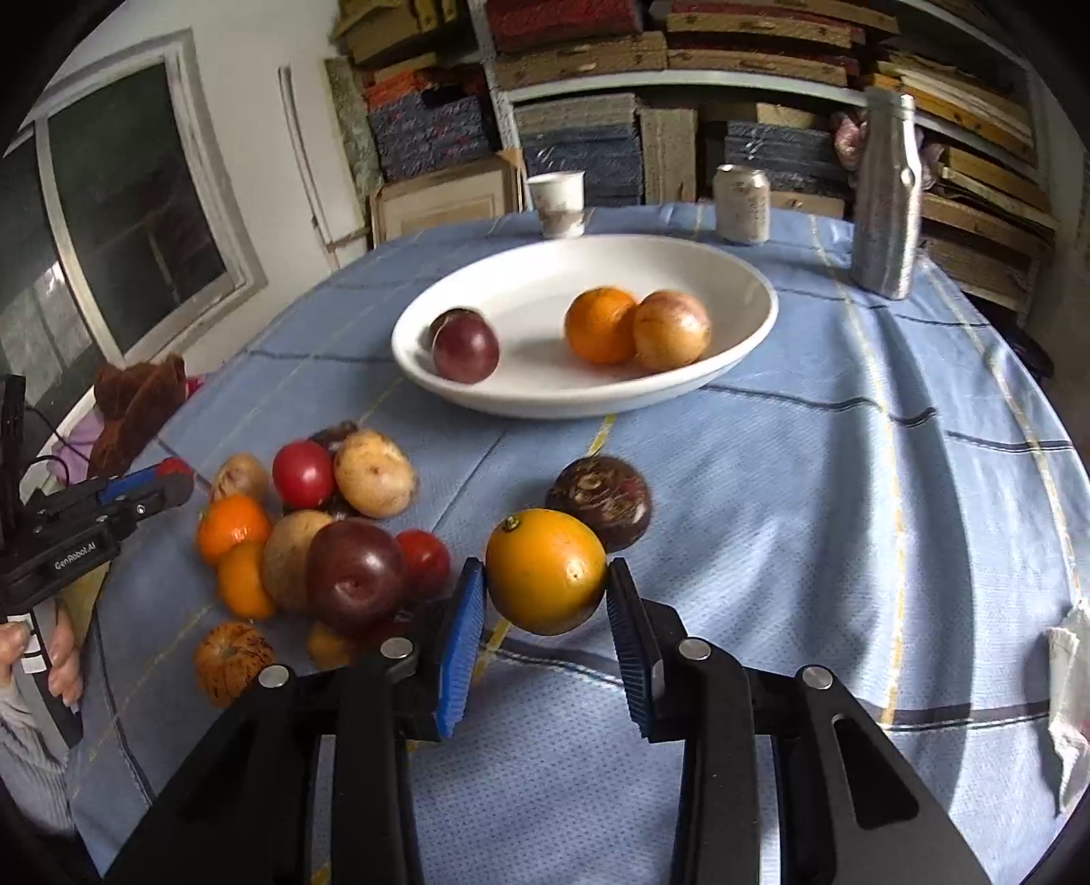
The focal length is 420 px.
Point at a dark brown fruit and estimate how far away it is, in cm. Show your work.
Location: (600, 501)
Opposite edges: (565, 467), (647, 529)
Apparent size = sqrt((647 - 565)^2 + (529 - 467)^2) = 103 px
True size: about 4.1 cm
Depth = focal length * true size / apparent size = 420 * 4.1 / 103 = 16.7 cm
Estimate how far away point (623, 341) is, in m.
0.22
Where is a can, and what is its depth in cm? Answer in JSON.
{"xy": [743, 205], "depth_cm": 35.7}
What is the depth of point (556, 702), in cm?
12.1
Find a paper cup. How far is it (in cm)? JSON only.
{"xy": [557, 195], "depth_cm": 43.6}
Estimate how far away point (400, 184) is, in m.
1.26
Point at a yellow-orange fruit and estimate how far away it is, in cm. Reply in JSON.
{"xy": [546, 569], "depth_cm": 10.8}
